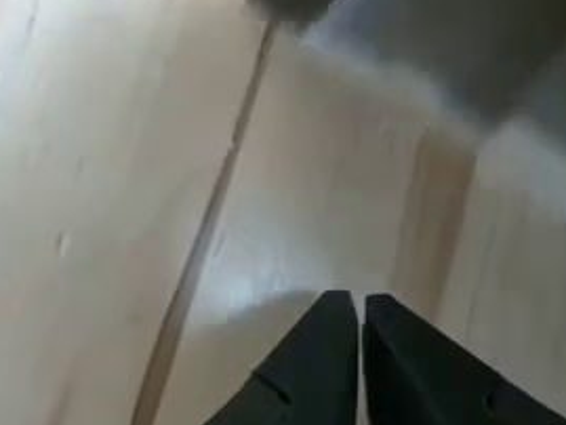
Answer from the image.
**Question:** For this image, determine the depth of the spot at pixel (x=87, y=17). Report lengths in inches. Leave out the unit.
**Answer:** 4.5

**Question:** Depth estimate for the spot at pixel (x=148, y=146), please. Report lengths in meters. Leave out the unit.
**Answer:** 0.113

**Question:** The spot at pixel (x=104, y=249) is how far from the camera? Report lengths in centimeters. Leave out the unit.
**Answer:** 10.9

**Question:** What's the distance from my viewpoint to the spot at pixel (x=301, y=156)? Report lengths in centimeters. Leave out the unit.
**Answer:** 11.9

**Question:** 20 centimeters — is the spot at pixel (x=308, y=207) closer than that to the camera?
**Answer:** yep

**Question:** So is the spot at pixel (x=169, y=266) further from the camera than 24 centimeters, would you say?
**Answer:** nope

